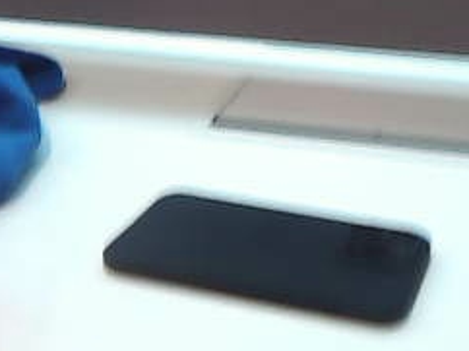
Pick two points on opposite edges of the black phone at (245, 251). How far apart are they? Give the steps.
Physical span ≈ 16.2 cm
Edges: (125, 232), (421, 281)
Span in pixels = √((421 - 125)² + (281 - 232)²) = 300 px
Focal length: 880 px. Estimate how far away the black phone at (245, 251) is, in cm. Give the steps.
Depth = focal length × physical span / span in pixels = 880 × 16.2 / 300 = 47.5 cm
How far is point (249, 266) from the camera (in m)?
0.448
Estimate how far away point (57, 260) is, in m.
0.466
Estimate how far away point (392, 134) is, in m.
0.620
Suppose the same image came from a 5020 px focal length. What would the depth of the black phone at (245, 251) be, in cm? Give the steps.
Depth = focal length × physical span / span in pixels = 5020 × 16.2 / 300 = 271.1 cm
